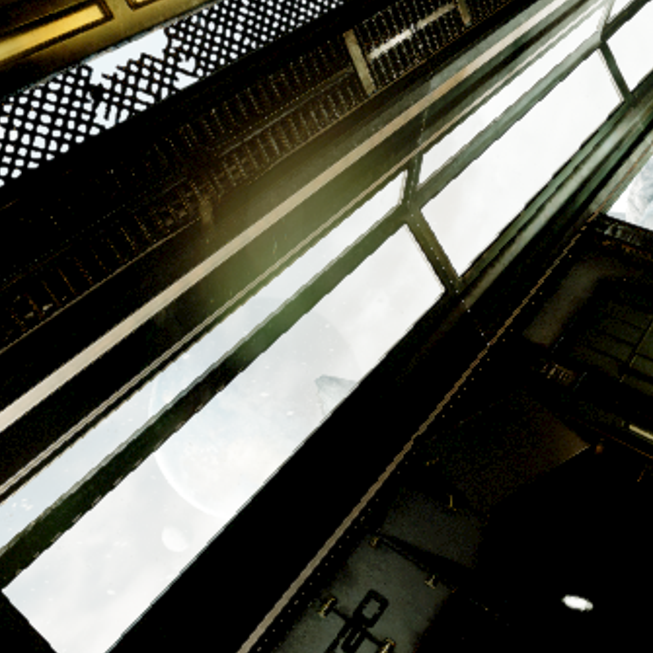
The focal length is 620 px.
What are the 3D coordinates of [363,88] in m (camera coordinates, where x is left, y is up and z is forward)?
(-0.18, 1.26, 3.53)

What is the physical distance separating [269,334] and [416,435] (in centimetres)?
128

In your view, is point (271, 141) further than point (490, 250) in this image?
No

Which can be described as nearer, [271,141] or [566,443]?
[271,141]

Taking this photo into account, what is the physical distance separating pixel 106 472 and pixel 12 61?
70.4 inches

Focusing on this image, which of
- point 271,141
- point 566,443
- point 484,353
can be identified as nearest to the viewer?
point 271,141

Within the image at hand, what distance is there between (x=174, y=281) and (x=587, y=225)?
4.46 meters

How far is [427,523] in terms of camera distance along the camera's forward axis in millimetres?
3793

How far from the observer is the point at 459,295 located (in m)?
4.75

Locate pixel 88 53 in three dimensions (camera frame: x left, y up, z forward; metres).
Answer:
(0.93, 1.05, 2.42)

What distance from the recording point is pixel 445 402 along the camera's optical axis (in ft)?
14.6

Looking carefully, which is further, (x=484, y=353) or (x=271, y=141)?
(x=484, y=353)

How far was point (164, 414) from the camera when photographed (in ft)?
10.1

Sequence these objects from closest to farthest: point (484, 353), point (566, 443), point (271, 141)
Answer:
point (271, 141)
point (566, 443)
point (484, 353)

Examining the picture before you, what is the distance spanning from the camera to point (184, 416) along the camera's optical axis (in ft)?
10.5

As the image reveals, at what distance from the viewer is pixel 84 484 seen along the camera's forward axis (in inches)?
108

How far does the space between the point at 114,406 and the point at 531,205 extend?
4.08 meters

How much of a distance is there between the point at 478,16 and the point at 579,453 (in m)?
2.89

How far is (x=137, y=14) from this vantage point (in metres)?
2.59

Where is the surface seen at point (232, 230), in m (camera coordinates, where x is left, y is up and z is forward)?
(0.44, 0.43, 2.89)

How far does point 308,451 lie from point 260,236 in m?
1.31

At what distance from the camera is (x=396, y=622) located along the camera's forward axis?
11.0 ft

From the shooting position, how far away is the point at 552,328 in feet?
16.7
